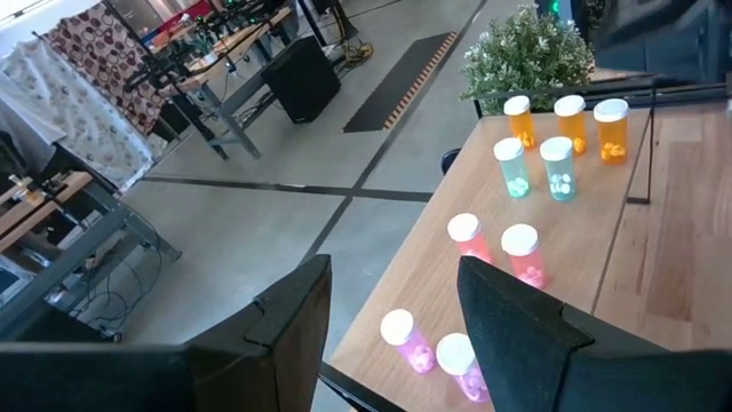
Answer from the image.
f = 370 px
Operator: Reading the picture like a line of English text, which of the white cap at (x=519, y=239) or the pink bottle at (x=403, y=337) would you reach first?
A) the white cap
B) the pink bottle
Robot: B
Operator: With the photo rotated by one half turn, is the white cap at (x=519, y=239) to the right or left of the pink bottle at (x=403, y=337)?
A) right
B) left
Robot: B
Operator: Turn the image a quarter turn anticlockwise: which of the white cap at (x=519, y=239) or the pink bottle at (x=403, y=337) is then nearer the right-hand edge?
A) the white cap
B) the pink bottle
Robot: B
Operator: A horizontal line sweeps up the photo from the bottom edge. Which of the white cap at (x=519, y=239) or the pink bottle at (x=403, y=337) does it touch first?
A) the white cap
B) the pink bottle
Robot: B
